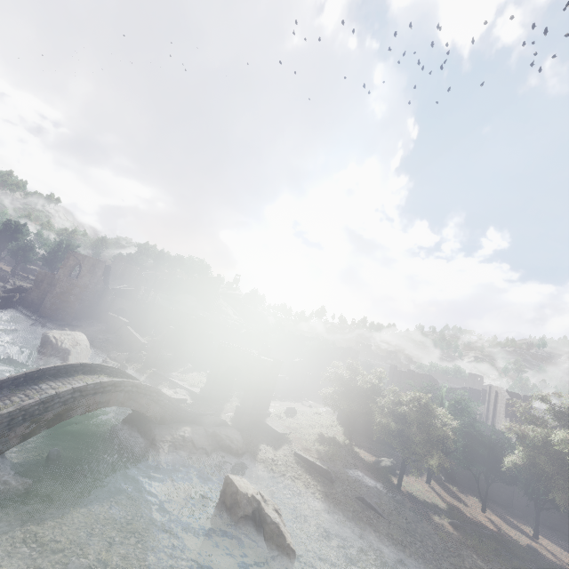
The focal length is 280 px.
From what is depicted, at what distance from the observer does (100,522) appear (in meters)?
13.3

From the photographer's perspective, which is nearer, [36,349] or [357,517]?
[357,517]

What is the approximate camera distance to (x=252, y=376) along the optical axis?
90.0ft

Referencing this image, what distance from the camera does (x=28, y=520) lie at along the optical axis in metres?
12.0

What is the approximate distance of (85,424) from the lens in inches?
862

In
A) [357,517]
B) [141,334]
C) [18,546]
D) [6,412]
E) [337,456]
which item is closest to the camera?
[18,546]

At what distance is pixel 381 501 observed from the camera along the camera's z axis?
21.7 m

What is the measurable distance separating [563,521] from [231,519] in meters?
35.6

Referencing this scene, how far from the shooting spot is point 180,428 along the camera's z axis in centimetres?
2164

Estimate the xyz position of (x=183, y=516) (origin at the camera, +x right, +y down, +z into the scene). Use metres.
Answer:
(-5.65, 12.96, 15.92)

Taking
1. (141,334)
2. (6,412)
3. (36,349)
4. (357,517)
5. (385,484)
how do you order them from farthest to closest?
(141,334) → (36,349) → (385,484) → (357,517) → (6,412)

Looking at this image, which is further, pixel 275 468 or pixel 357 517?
pixel 275 468

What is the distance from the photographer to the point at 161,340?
3822 cm

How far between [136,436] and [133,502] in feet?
18.4

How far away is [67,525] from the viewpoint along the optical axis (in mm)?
12469

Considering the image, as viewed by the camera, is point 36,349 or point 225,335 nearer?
point 36,349

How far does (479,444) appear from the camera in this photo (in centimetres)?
2738

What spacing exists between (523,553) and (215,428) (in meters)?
24.0

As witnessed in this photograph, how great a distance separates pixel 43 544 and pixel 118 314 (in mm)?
50397

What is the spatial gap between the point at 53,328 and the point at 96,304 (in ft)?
28.2

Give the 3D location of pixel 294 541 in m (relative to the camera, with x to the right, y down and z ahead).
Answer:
(0.59, 14.97, 16.55)

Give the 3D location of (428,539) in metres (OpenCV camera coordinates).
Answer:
(9.69, 17.08, 19.08)

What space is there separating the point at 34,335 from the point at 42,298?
12902mm
